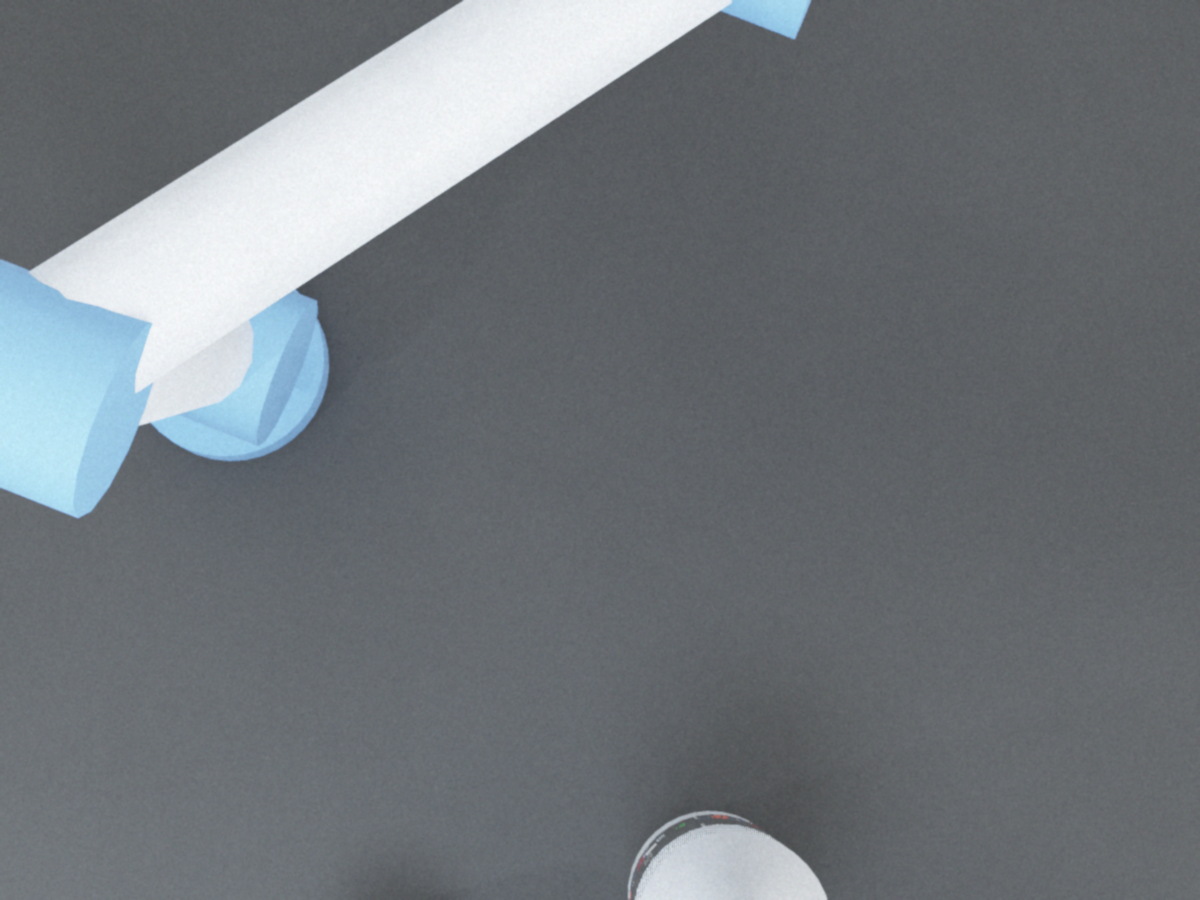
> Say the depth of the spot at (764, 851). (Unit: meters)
1.15 m
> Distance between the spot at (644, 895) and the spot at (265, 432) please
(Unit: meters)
0.33 m
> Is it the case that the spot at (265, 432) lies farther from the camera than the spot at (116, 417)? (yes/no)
yes
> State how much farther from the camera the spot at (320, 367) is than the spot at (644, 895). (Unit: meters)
0.23 m
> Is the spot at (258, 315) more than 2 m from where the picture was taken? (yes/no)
no
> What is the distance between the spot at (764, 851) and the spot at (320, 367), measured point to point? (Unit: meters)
0.39 m
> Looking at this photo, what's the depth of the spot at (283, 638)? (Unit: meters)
1.40 m
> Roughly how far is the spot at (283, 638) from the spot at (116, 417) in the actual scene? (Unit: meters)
0.44 m
